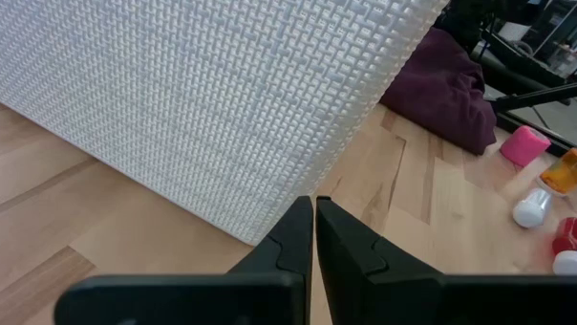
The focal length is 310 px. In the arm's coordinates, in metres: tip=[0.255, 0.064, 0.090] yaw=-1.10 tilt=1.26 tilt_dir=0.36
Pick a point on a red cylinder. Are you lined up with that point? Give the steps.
Red cylinder: pixel (571, 240)
Going straight down, the gripper lands at: (253, 315)
Offset right in the image ≈ 0.291 m
Offset up in the image ≈ 0.099 m
Image right, in the arm's axes = (cos(yaw), sin(yaw)) = (cos(-1.10), sin(-1.10)) = (0.454, -0.891)
Image up, in the arm's axes = (-sin(yaw), cos(yaw)) = (0.891, 0.454)
Move = offset right × image right + offset up × image up = 0.291 × (0.454, -0.891) + 0.099 × (0.891, 0.454) = (0.220, -0.214) m
Target = tip + move = (0.255, 0.064) + (0.220, -0.214) = (0.475, -0.150) m
Distance to move = √(0.220² + (-0.214)²) = 0.307 m
Lined up (within 0.02 m)? 0.307 ≥ 0.02, so no
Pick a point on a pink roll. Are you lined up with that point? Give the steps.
Pink roll: pixel (526, 143)
Going straight down, the gripper lands at: (253, 315)
Offset right in the image ≈ 0.345 m
Offset up in the image ≈ 0.255 m
Image right, in the arm's axes = (cos(yaw), sin(yaw)) = (cos(-1.10), sin(-1.10)) = (0.454, -0.891)
Image up, in the arm's axes = (-sin(yaw), cos(yaw)) = (0.891, 0.454)
Move = offset right × image right + offset up × image up = 0.345 × (0.454, -0.891) + 0.255 × (0.891, 0.454) = (0.384, -0.192) m
Target = tip + move = (0.255, 0.064) + (0.384, -0.192) = (0.639, -0.128) m
Distance to move = √(0.384² + (-0.192)²) = 0.429 m
Lined up (within 0.02 m)? 0.429 ≥ 0.02, so no
